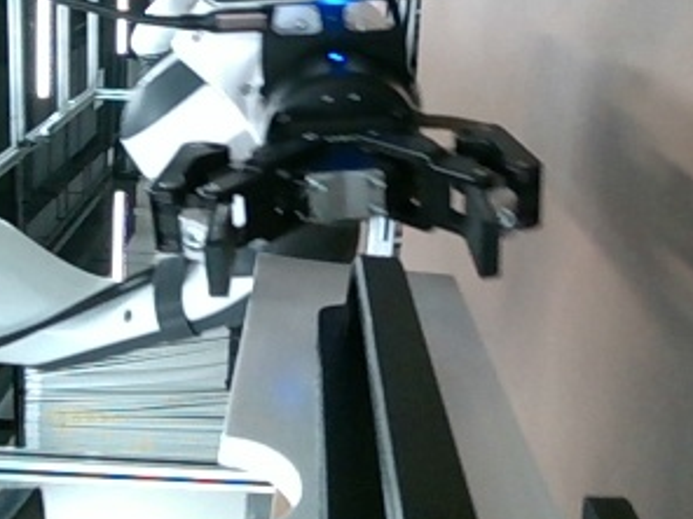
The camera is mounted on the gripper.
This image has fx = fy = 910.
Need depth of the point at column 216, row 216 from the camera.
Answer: 15.3 inches
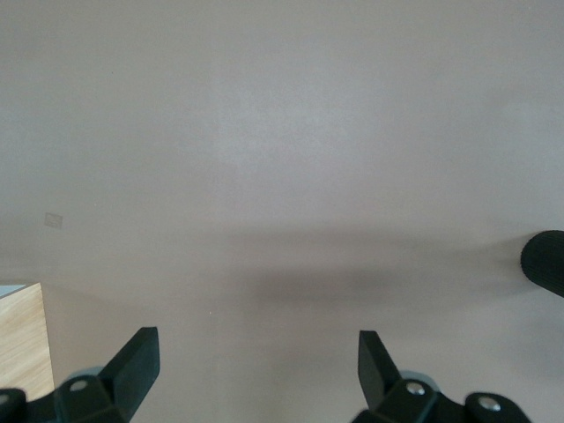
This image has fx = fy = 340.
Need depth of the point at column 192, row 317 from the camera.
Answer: 22.8 inches
